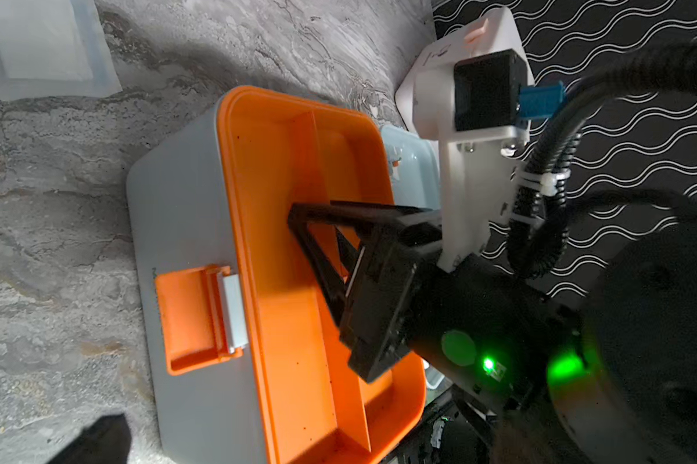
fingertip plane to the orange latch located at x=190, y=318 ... 8.1 centimeters
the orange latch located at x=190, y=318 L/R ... left
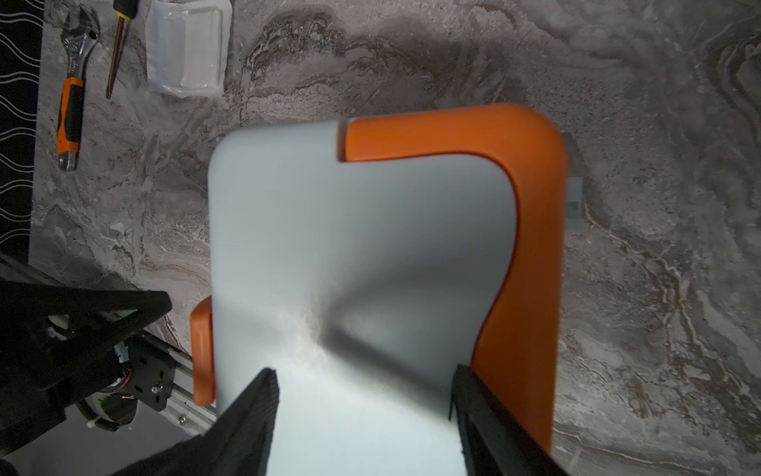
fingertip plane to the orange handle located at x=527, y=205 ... 1.8 centimeters
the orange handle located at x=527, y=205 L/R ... right
